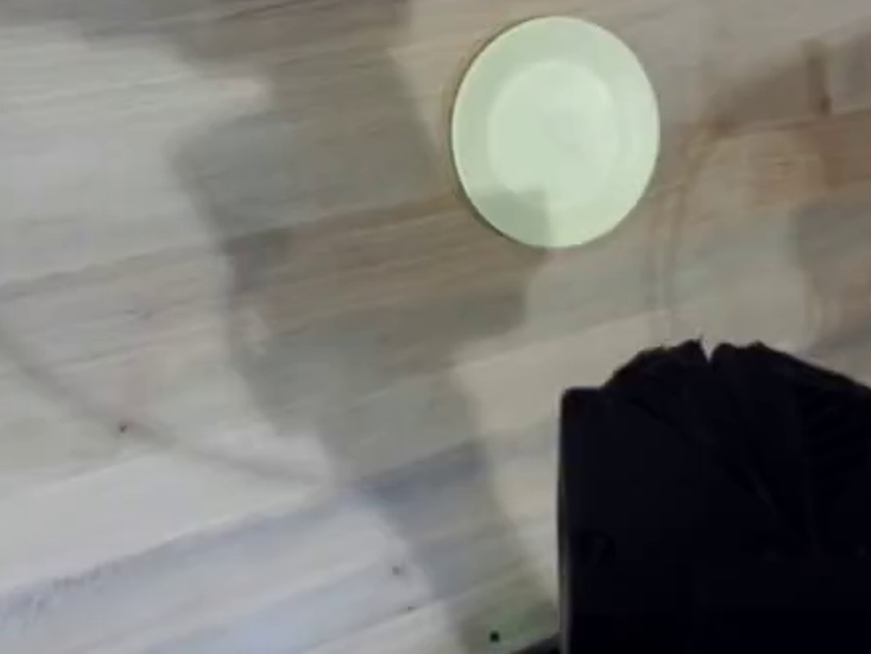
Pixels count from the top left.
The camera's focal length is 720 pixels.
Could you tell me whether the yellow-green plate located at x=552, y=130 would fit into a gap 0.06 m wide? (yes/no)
No.

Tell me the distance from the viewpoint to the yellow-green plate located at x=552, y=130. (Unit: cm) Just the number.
37.1

